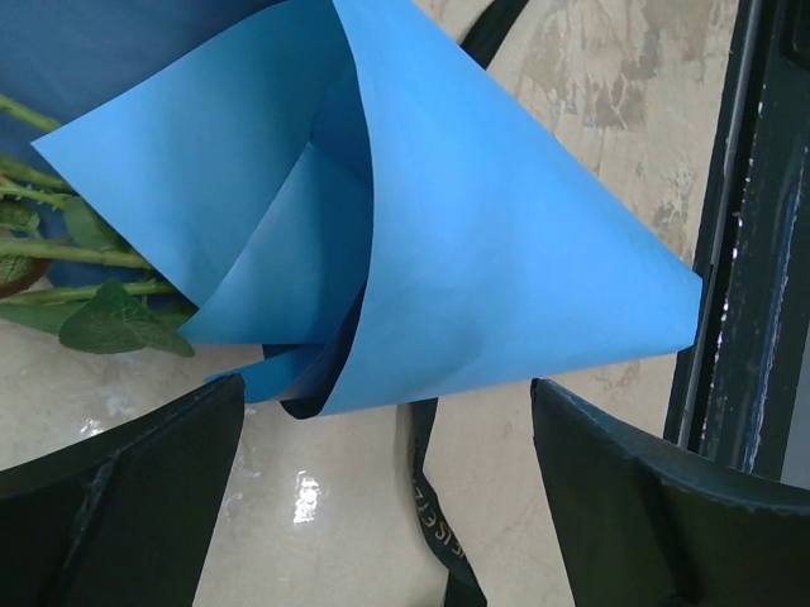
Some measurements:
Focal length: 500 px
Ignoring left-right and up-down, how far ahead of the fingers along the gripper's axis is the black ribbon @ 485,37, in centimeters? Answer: 20.5 centimeters
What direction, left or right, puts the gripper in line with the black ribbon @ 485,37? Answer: right
